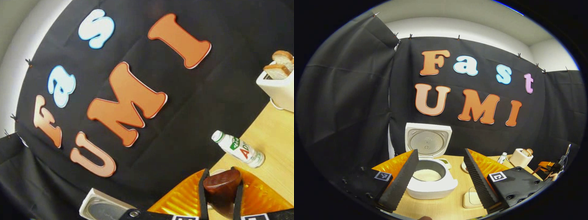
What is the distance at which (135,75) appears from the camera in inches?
31.28

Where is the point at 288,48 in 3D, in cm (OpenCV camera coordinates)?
(66.2, -34.9, 57.0)

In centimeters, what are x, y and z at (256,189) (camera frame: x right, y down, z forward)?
(6.4, 6.3, 8.5)

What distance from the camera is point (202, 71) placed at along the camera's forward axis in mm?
713

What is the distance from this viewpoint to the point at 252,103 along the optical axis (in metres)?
0.682

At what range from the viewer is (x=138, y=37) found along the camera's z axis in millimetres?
760

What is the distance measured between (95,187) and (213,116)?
101.1 cm

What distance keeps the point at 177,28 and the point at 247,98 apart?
501 mm

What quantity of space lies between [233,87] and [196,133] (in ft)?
0.995

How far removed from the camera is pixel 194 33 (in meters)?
0.686

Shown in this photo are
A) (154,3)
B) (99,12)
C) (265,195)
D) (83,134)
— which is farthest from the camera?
(83,134)

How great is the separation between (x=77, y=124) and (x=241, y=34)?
102.3cm

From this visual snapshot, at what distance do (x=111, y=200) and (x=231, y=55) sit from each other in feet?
2.833

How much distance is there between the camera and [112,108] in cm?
85.8

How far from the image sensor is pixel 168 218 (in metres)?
0.073

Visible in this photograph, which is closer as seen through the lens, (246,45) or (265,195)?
(265,195)

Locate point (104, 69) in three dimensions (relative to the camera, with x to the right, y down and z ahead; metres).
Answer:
(-0.227, -0.213, 0.832)

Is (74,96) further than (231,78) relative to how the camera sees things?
Yes

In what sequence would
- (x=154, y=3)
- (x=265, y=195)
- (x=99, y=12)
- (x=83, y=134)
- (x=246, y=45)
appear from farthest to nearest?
(x=83, y=134) → (x=99, y=12) → (x=154, y=3) → (x=246, y=45) → (x=265, y=195)

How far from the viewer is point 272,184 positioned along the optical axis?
0.997 feet

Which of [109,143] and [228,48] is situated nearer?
[228,48]

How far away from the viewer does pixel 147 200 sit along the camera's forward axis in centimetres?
99.0

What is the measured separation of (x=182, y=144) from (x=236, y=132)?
275 mm
